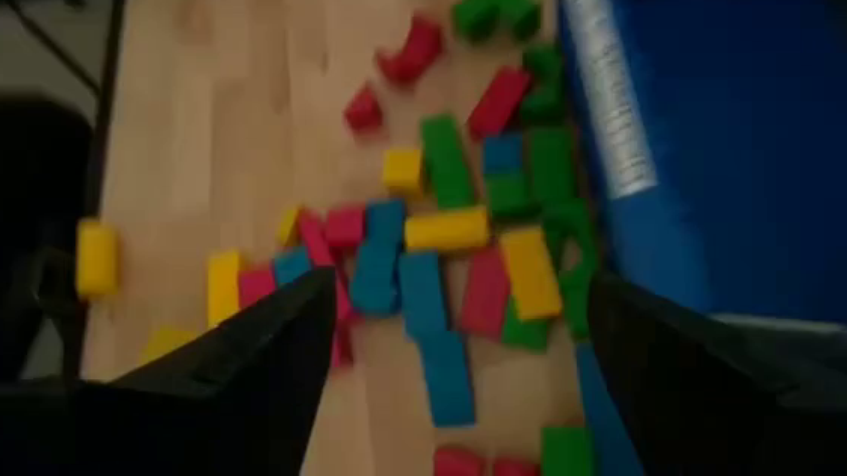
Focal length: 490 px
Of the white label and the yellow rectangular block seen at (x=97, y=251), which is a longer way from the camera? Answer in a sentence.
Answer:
I'd go with the yellow rectangular block.
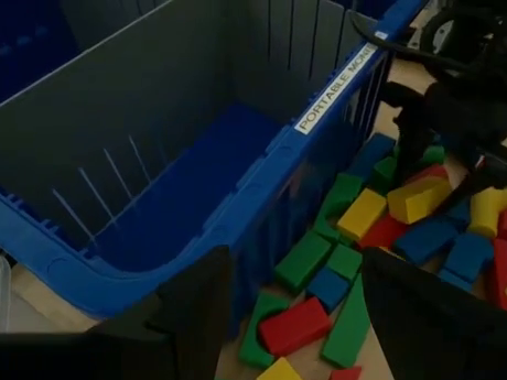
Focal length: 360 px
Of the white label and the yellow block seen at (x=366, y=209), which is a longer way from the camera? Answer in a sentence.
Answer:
I'd go with the yellow block.
